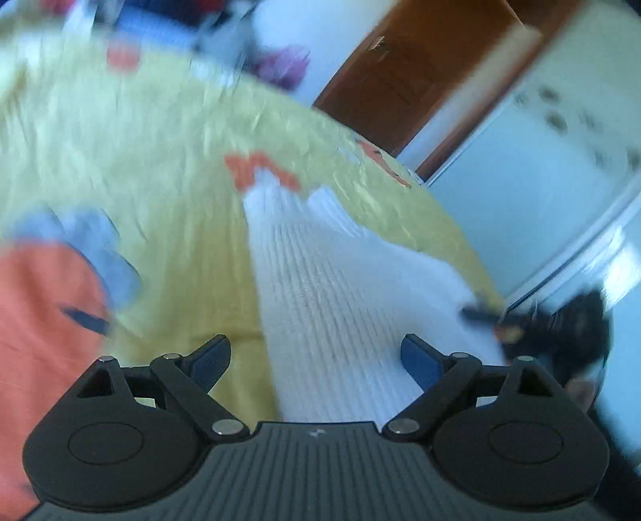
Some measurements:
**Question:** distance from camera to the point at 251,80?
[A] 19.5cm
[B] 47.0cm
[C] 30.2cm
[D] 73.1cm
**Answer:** B

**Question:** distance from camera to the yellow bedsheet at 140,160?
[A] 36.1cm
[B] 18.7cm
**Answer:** B

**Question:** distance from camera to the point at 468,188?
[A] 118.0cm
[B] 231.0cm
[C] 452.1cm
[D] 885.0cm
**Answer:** A

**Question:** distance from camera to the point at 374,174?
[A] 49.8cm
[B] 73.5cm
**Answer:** A

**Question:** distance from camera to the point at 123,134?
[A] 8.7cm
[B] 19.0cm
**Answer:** B

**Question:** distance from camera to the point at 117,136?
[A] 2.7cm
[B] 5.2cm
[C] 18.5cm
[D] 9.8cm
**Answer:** C

